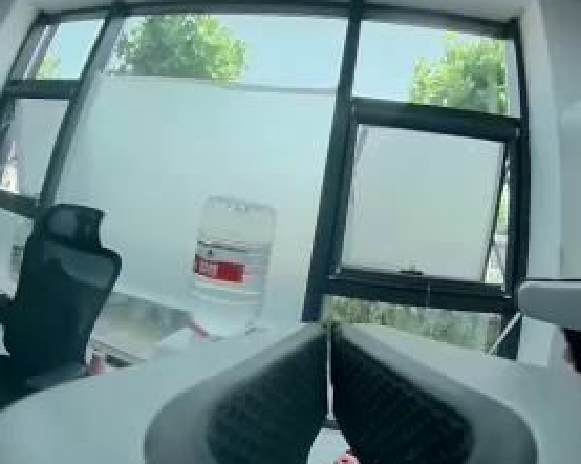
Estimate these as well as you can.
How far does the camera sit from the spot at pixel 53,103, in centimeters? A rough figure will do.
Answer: 215 cm
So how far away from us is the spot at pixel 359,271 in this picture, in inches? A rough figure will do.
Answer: 63 in
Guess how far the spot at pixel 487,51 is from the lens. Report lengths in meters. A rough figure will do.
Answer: 1.53 m
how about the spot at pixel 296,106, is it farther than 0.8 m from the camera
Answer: yes
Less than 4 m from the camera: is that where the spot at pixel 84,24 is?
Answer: yes
